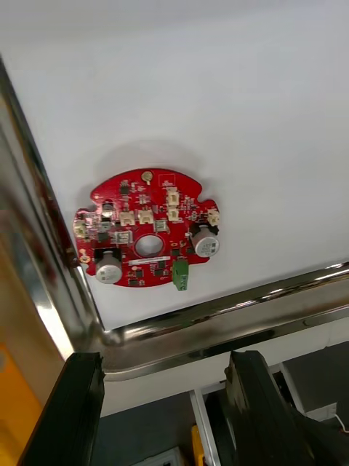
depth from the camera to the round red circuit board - 7.2 in
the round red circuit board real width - 3.6 in
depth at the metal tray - 9.0 in
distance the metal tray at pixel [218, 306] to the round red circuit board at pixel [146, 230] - 3.7 in
